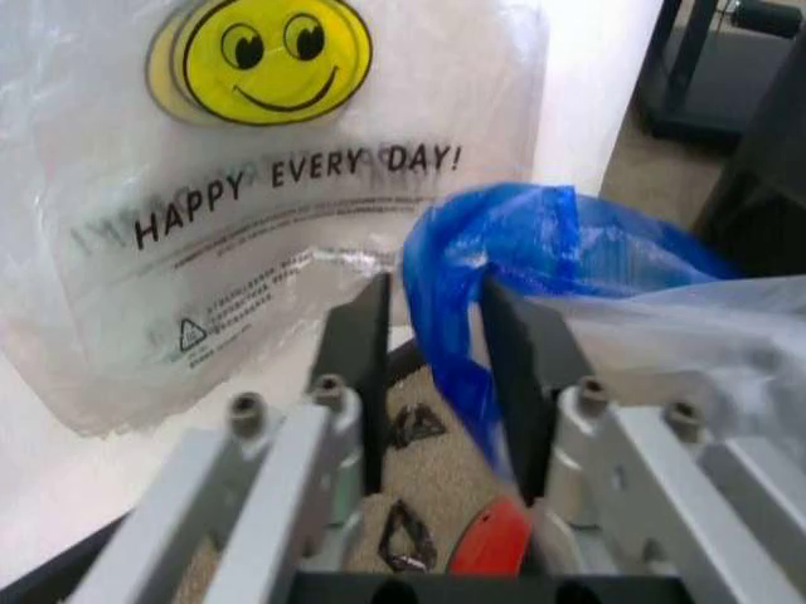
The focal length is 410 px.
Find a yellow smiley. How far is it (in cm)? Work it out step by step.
Position in the image: (244, 62)
Edge pixels: (149, 62), (369, 62)
Apparent size = 369 − 149 = 220 px
Actual size ≈ 12.2 cm
Distance from the camera = focal length × actual size ÷ apparent size = 410 × 12.2 ÷ 220 = 22.7 cm
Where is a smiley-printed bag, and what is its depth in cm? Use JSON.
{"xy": [217, 162], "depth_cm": 26.0}
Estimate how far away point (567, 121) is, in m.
0.50
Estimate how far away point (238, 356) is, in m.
0.32
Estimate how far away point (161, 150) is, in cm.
23.7
